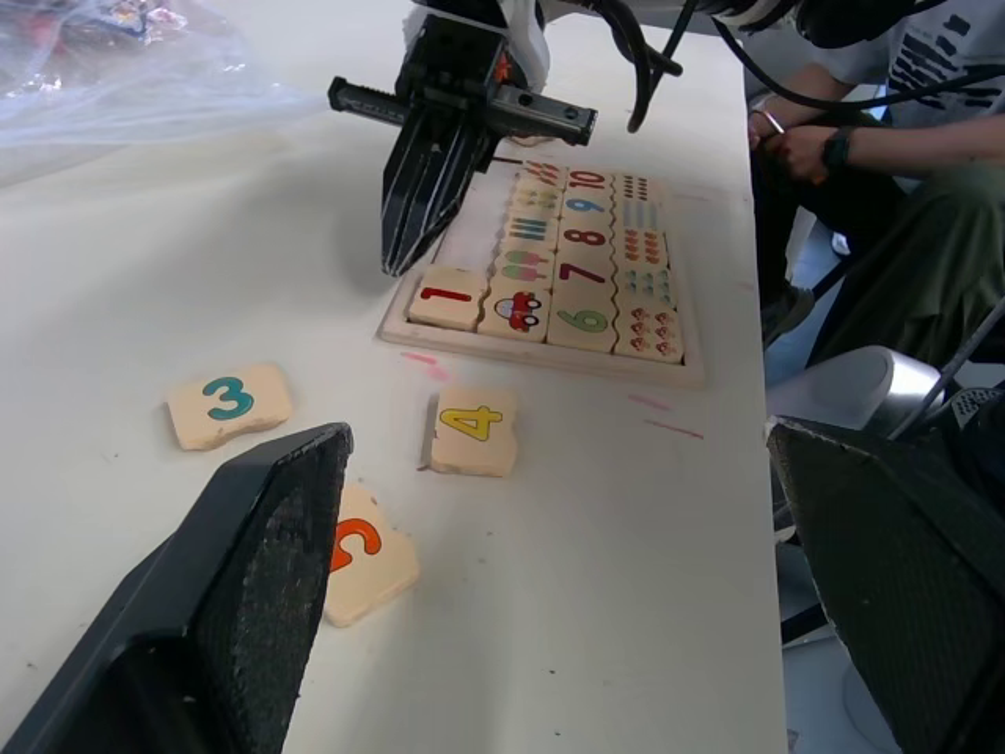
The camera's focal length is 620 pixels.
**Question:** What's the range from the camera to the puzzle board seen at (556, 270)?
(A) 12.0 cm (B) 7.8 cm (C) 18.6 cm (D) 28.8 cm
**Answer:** (D) 28.8 cm

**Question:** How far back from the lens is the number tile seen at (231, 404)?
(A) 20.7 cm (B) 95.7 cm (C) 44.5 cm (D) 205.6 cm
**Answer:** (A) 20.7 cm

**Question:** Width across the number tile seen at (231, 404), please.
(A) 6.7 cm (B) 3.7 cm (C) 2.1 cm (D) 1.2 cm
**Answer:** (B) 3.7 cm

